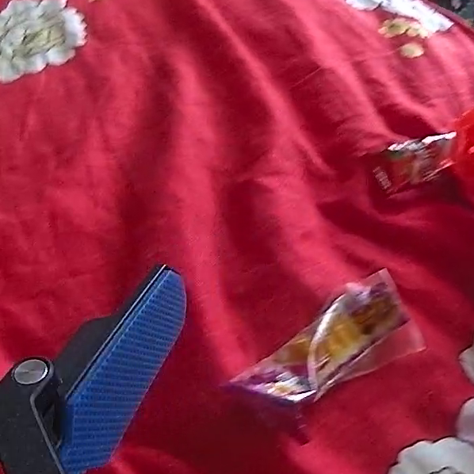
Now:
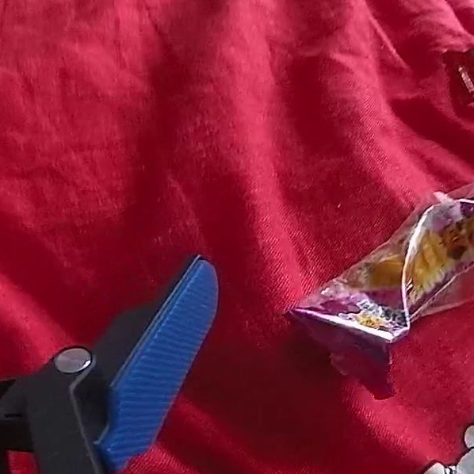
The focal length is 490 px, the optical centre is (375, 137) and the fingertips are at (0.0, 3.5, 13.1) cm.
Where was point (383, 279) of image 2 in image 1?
[300, 356]
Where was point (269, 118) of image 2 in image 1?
[213, 238]
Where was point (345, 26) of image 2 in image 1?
[270, 151]
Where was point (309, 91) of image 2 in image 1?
[243, 211]
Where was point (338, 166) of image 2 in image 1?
[267, 271]
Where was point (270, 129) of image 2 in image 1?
[213, 247]
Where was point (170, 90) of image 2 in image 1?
[134, 223]
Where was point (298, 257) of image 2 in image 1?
[239, 343]
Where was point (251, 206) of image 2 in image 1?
[199, 309]
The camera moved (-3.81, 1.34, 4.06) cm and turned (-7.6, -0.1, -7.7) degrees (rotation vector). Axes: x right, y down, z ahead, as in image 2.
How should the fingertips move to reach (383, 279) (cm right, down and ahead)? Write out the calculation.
Match in image 1: (300, 356)
Lens distortion: too large to triangulate
Depth ≈ 12.9 cm
Right of the camera = (x - centre x) * depth / focal length = (383 - 375) * 12.9 / 490 = 0.2 cm
Down from the camera = (y - centre y) * depth / focal length = (279 - 137) * 12.9 / 490 = 3.7 cm
From the fingertips = (right, down, depth) - fingertips = (0.2, 3.7, 12.9) - (0.0, 3.5, 13.1) = (0.2, 0.2, -0.2) cm
Between the fingers? yes
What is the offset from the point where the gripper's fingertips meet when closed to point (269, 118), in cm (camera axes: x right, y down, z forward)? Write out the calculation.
Match in image 1: (213, 238)
Lens distortion: too large to triangulate
Depth ≈ 16.6 cm
Right of the camera = (x - centre x) * depth / focal length = (269 - 375) * 16.6 / 490 = -3.6 cm
Down from the camera = (y - centre y) * depth / focal length = (118 - 137) * 16.6 / 490 = -0.6 cm
From the fingertips = (right, down, depth) - fingertips = (-3.6, -0.6, 16.6) - (0.0, 3.5, 13.1) = (-3.6, -4.1, 3.5) cm
Between the fingers? no
